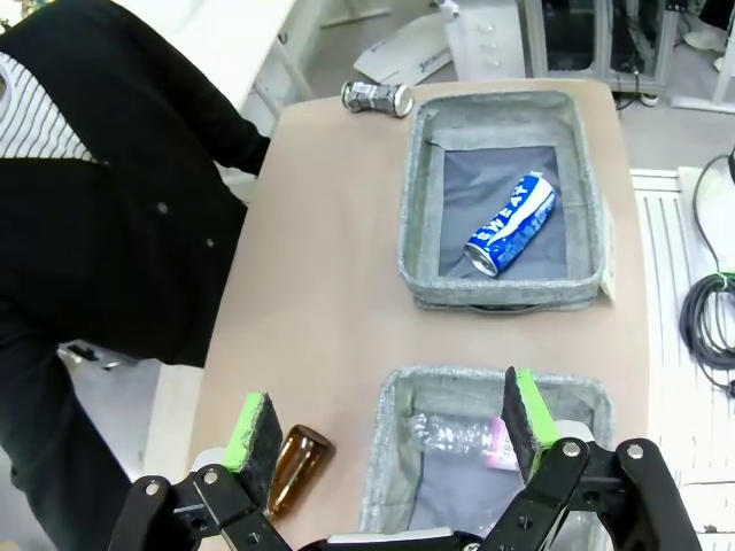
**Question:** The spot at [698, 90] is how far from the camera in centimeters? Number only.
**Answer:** 127

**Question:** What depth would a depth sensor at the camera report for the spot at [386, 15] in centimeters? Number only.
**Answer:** 226

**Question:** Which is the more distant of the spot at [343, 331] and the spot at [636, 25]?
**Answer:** spot at [636, 25]

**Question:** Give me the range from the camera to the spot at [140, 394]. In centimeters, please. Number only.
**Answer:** 171

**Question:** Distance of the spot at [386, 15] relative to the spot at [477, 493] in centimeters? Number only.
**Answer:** 266

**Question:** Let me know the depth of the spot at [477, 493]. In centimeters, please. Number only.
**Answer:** 40

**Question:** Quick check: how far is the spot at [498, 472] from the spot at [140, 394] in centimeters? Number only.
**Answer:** 181

